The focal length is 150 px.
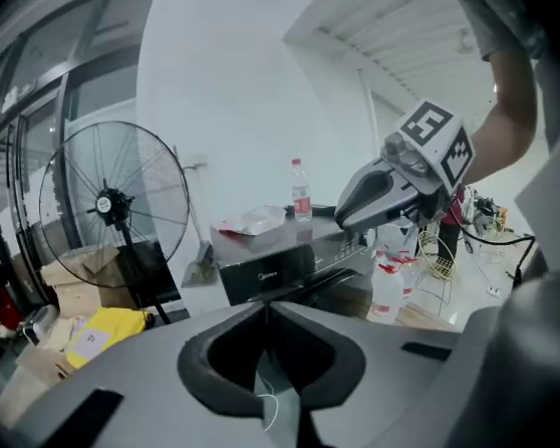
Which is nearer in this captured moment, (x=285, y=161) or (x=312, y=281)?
(x=312, y=281)

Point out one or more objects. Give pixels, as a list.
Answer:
- standing fan [114, 207]

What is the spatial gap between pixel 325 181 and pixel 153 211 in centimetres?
136.9

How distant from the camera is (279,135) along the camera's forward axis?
1067mm

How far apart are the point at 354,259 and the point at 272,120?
3.562ft

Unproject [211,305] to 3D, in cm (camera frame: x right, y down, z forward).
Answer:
(-54.0, 65.3, 104.3)

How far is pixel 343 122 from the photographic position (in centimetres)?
133.2

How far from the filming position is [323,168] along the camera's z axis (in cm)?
131.8

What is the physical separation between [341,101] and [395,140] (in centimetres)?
168.9

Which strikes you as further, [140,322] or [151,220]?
[151,220]

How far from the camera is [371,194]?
0.220 metres

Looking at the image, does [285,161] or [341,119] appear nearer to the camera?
[285,161]

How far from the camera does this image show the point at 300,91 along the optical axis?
1.062 metres

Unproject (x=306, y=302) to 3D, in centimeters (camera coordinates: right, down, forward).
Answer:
(8.1, 23.2, 41.5)

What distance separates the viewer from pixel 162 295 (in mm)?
1167

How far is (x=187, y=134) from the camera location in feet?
2.552

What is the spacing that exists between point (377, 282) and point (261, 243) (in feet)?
2.975

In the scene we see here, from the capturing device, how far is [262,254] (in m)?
0.348
